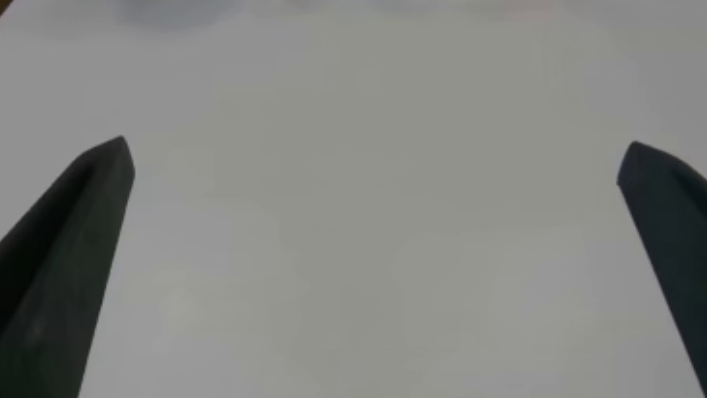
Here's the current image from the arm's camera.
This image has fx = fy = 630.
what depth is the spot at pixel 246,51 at about 42.2 cm
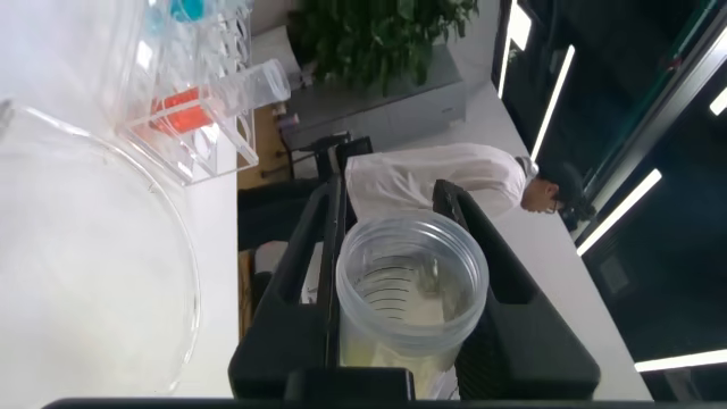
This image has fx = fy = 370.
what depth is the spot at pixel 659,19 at about 295.5 cm
